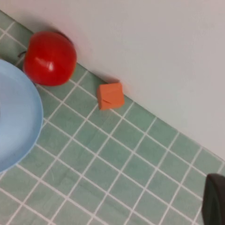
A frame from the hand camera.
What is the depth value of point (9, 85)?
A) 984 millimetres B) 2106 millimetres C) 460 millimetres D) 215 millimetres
C)

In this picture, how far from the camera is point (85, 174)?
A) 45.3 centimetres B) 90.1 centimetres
A)

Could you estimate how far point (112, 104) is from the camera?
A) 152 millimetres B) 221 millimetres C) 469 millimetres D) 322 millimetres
C)

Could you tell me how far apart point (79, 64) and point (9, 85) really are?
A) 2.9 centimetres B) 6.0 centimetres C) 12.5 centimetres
C)

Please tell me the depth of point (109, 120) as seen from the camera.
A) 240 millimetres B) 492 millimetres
B)

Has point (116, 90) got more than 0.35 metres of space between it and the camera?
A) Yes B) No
A)

